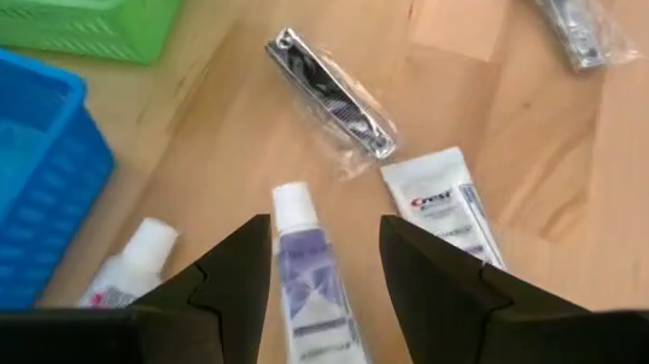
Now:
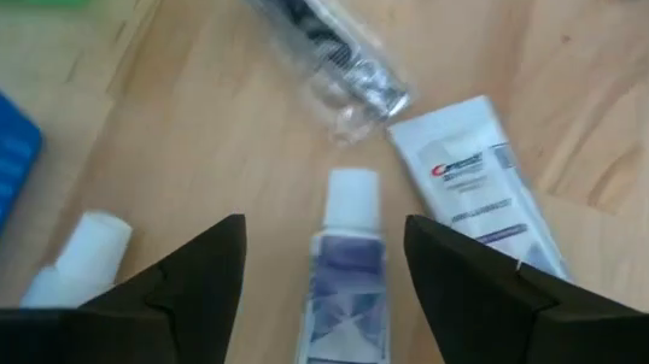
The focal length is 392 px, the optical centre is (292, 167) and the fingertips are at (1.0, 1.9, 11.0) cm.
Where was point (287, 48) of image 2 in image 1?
[304, 104]
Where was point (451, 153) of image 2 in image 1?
[428, 190]
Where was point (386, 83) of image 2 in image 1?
[379, 134]
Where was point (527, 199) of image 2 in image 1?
[484, 226]
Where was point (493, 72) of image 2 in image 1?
[466, 129]
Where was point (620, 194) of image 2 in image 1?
[568, 230]
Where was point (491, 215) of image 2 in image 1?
[455, 237]
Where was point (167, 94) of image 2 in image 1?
[211, 134]
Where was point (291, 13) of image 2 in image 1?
[308, 79]
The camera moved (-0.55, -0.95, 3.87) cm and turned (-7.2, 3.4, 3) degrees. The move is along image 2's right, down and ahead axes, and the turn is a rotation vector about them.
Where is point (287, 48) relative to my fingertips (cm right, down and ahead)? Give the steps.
In image 1: (304, 104)
Lens distortion: small
Corrected for the turn = (304, 104) rotated by (7.2, -3.4, -3) degrees = (276, 52)
Shift in x = 276 - 287 = -11 px
Pixels from centre = 276 - 292 = -16 px
Depth = (focal length × move right - pixels from centre × move ahead) / shift = (392 × (-0.55) - (-16) × 3.87) / (-11) = (-215.6 - (-61.92)) / (-11) = -153.68 / (-11) = 14.0 cm
Right of the camera = (x - centre x) × depth / focal length = (287 - 292) × 14.0 / 392 = -0.2 cm
Down from the camera = (y - centre y) × depth / focal length = (48 - 167) × 14.0 / 392 = -4.2 cm
Offset = (right, down, depth) - fingertips = (-0.2, -4.2, 14.0) - (1.0, 1.9, 11.0) = (-1.2, -6.1, 3.0) cm
If I closed now, would that point be between the fingertips? no
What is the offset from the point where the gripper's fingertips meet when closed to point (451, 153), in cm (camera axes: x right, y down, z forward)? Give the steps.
In image 1: (428, 190)
Lens distortion: small
Corrected for the turn = (428, 190) rotated by (7.2, -3.4, -3) degrees = (402, 134)
Shift in x = 402 - 451 = -49 px
Pixels from centre = 402 - 292 = 110 px
Depth = (focal length × move right - pixels from centre × move ahead) / shift = (392 × (-0.55) - 110 × 3.87) / (-49) = (-215.6 - 425.7) / (-49) = -641.3 / (-49) = 13.1 cm
Right of the camera = (x - centre x) × depth / focal length = (451 - 292) × 13.1 / 392 = 5.3 cm
Down from the camera = (y - centre y) × depth / focal length = (153 - 167) × 13.1 / 392 = -0.5 cm
Offset = (right, down, depth) - fingertips = (5.3, -0.5, 13.1) - (1.0, 1.9, 11.0) = (4.3, -2.4, 2.1) cm
If I closed now, would that point be between the fingertips? no
